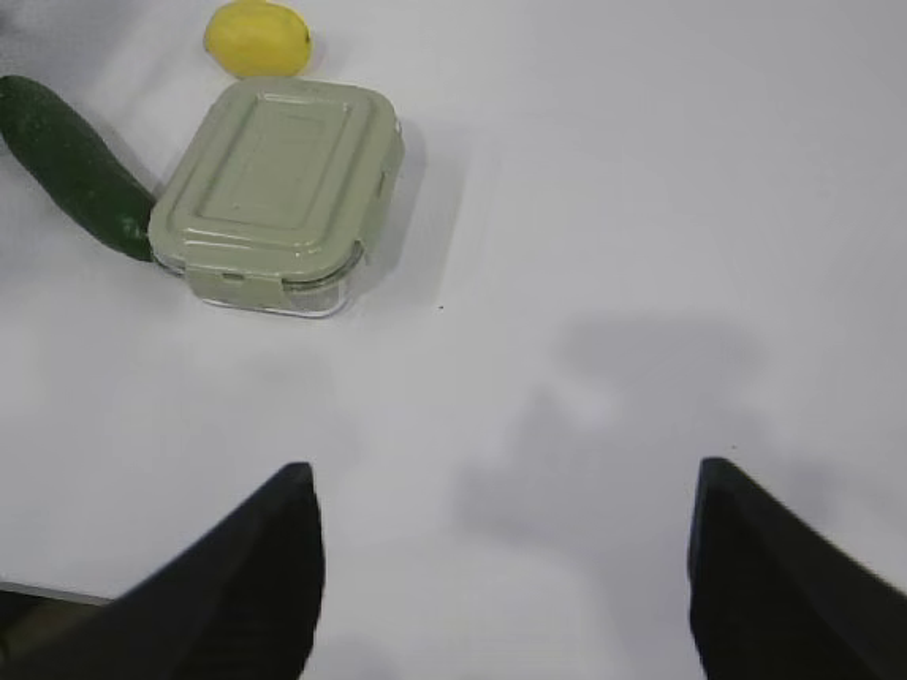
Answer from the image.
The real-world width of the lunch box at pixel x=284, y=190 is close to 10.9 centimeters.
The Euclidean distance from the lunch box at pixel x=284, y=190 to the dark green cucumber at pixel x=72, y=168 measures 12.4 centimeters.
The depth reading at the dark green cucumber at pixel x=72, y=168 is 41.0 centimeters.
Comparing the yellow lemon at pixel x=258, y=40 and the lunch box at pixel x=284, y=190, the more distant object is the yellow lemon.
